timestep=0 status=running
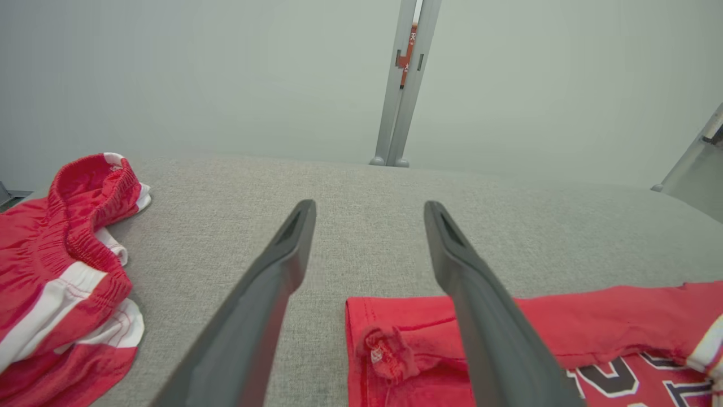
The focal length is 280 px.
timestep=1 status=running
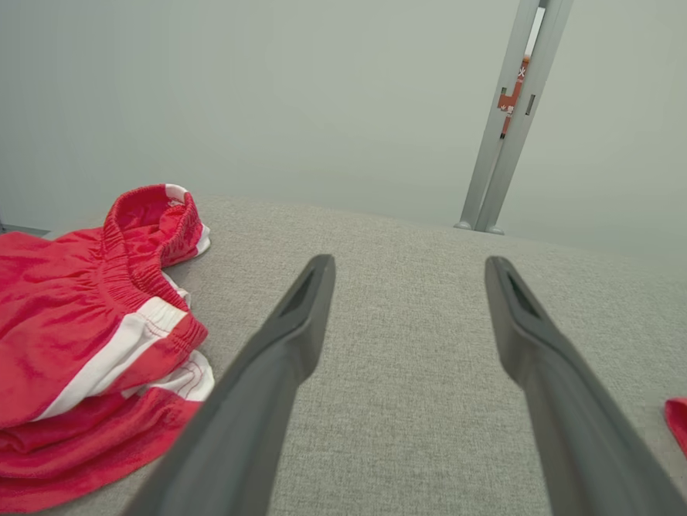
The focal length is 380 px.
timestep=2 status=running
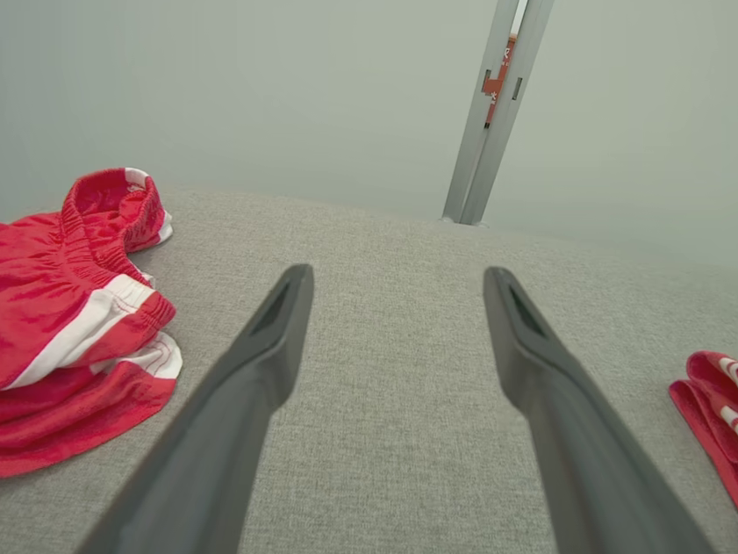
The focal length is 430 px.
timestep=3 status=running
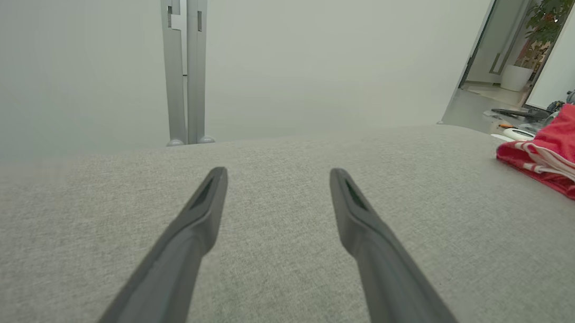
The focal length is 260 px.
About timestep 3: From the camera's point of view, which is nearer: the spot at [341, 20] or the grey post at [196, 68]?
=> the grey post at [196, 68]
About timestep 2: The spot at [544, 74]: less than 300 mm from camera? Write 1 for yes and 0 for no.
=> 0
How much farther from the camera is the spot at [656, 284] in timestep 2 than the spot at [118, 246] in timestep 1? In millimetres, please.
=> 134 mm
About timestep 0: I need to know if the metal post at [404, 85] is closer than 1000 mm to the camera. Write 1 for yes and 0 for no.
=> 1
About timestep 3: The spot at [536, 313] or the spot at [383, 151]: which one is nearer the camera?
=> the spot at [536, 313]
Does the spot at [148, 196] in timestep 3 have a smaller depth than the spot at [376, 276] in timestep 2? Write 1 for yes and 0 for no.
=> 1
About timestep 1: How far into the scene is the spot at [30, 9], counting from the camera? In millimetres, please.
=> 647 mm
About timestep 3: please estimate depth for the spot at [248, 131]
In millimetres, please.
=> 647 mm
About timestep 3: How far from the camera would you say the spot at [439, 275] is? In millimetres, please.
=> 161 mm
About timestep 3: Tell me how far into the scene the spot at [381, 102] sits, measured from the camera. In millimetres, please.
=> 836 mm
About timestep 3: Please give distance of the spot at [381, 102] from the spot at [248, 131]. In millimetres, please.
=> 451 mm
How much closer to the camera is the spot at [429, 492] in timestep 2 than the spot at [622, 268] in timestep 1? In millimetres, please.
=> 184 mm
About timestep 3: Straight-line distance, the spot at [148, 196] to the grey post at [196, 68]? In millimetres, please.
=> 410 mm
